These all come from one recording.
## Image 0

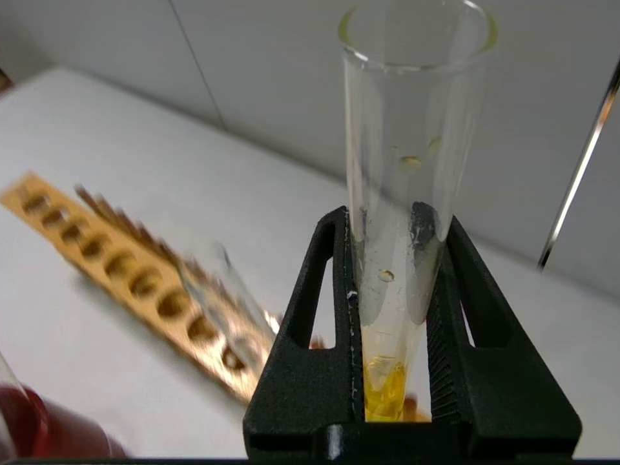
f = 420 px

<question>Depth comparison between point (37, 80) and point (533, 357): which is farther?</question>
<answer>point (37, 80)</answer>
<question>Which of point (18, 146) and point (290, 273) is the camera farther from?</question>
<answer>point (18, 146)</answer>
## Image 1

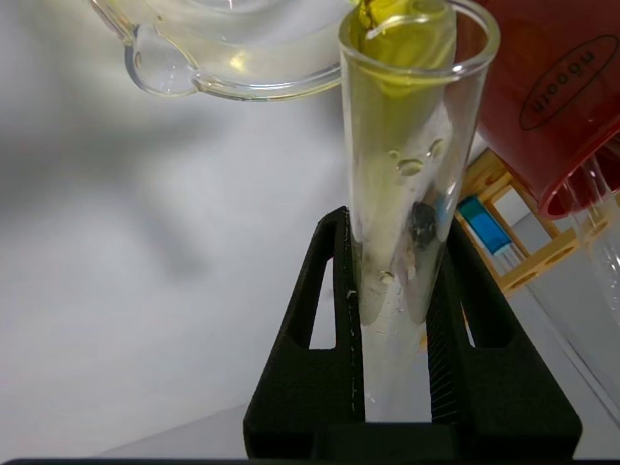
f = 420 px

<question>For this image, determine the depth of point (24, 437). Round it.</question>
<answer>around 37cm</answer>
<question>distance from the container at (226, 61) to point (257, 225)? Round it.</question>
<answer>around 11cm</answer>
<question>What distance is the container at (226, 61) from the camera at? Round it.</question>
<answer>around 15cm</answer>
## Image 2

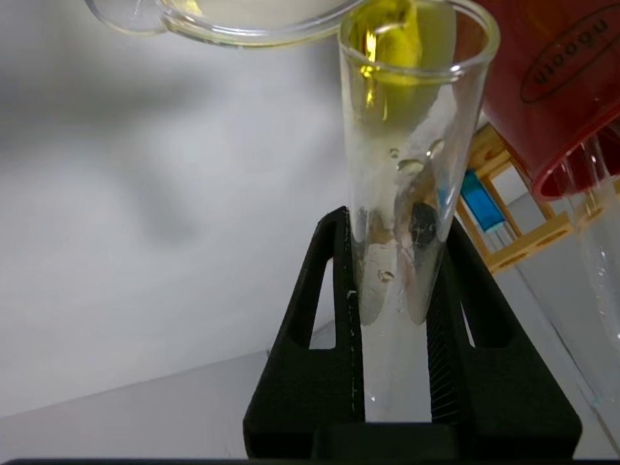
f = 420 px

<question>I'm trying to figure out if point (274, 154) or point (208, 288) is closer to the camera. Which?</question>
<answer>point (274, 154)</answer>
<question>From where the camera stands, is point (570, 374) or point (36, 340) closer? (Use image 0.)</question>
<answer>point (570, 374)</answer>
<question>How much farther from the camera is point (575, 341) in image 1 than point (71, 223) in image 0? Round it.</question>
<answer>10cm</answer>
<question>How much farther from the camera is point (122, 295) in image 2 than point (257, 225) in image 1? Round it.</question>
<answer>7cm</answer>
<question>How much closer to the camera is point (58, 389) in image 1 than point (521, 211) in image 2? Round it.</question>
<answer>15cm</answer>
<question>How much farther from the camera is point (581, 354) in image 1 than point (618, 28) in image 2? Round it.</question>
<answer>32cm</answer>
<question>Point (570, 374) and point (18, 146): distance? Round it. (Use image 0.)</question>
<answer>around 69cm</answer>
